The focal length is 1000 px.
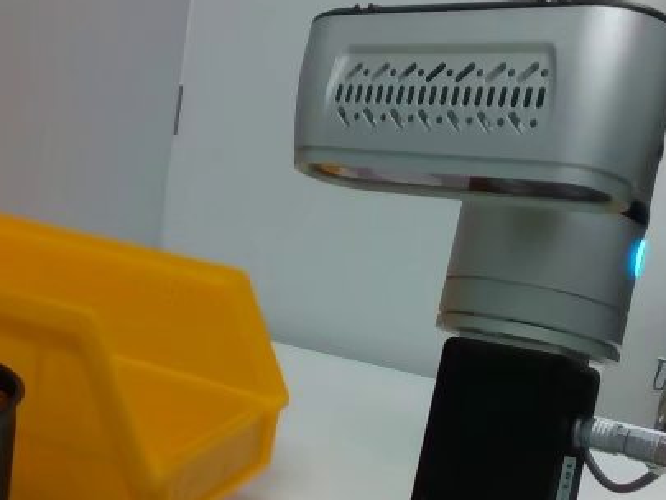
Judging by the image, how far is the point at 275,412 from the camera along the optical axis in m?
0.50

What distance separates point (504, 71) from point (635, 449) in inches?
4.29

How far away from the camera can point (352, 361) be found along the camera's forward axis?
0.84 meters

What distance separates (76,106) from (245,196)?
193 mm

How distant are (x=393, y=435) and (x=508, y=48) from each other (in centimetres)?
46.1

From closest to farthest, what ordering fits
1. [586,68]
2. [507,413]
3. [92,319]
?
[586,68] < [507,413] < [92,319]

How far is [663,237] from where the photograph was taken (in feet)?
8.09

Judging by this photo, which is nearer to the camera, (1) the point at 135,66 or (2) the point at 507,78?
(2) the point at 507,78

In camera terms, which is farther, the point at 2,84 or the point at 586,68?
the point at 2,84

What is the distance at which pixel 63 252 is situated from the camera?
0.54m

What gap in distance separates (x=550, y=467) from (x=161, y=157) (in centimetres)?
66.6

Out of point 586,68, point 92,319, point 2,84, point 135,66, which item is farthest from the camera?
point 135,66

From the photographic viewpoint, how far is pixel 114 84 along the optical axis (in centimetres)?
77.8

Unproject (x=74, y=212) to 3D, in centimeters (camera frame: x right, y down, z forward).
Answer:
(-19.5, -2.8, 75.8)

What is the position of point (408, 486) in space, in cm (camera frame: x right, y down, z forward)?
(4.4, 13.9, 58.5)

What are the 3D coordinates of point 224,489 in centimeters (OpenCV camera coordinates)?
(-5.0, 11.2, 46.2)

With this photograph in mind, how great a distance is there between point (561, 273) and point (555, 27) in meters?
0.07

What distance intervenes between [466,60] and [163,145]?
2.162 feet

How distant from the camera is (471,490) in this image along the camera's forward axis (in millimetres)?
273

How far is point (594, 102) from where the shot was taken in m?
0.23

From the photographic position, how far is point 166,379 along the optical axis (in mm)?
520

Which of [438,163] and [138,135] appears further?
[138,135]

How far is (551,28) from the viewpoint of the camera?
0.788ft
